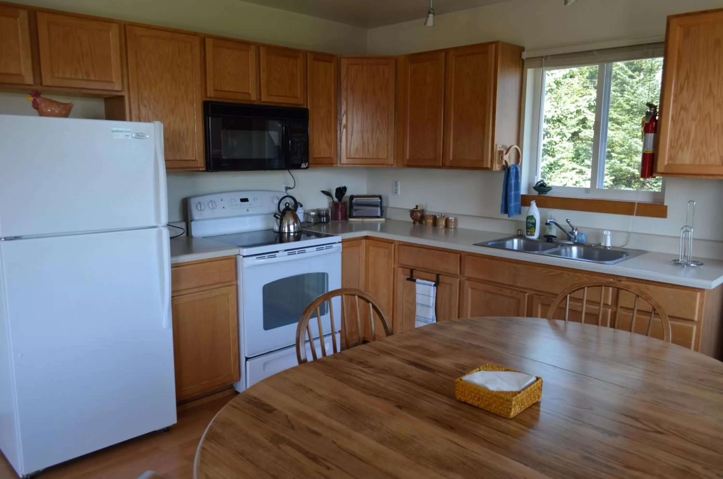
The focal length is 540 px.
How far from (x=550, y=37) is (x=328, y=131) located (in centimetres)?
155

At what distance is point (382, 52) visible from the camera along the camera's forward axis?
4.27 metres

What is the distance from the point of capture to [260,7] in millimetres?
3629

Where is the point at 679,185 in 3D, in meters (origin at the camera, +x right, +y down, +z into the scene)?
(1.69, -0.28, 2.85)

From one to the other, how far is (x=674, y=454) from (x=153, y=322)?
220 cm

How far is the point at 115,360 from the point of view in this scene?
2.47 metres

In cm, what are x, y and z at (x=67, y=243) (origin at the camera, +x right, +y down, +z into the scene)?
(-124, 2, 227)

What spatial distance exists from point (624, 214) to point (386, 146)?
64.6 inches

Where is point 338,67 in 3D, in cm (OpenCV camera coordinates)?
(-16, -121, 378)

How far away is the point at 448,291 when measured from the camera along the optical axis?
3318 millimetres

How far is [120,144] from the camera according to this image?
7.80 ft

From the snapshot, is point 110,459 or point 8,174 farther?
point 110,459

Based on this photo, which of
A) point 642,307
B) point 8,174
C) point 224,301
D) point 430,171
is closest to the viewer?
point 8,174

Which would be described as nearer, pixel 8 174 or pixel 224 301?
pixel 8 174

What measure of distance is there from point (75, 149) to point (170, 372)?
1.15m

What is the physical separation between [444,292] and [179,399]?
1652mm

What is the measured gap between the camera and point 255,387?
4.66 ft

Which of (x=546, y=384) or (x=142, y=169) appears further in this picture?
(x=142, y=169)

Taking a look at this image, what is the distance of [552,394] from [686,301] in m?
1.35

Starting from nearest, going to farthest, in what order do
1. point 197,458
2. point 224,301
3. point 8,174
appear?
point 197,458, point 8,174, point 224,301

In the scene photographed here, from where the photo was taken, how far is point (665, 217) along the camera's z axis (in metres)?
2.90

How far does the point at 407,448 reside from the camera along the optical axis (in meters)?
1.13

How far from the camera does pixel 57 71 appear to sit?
8.36ft
